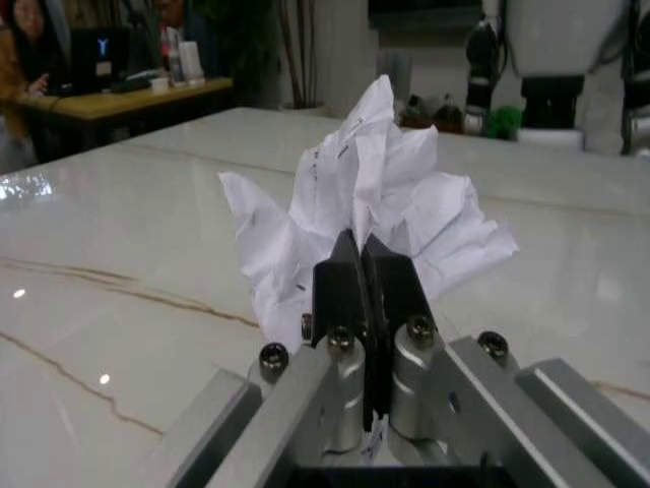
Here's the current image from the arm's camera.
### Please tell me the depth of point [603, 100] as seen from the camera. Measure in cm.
About 163.2 cm.

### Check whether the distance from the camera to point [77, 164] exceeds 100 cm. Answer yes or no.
No.

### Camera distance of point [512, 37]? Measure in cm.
About 65.1 cm.

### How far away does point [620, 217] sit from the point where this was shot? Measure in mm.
About 384 mm.

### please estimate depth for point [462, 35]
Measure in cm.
About 193.9 cm.

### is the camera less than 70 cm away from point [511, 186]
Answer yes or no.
Yes.

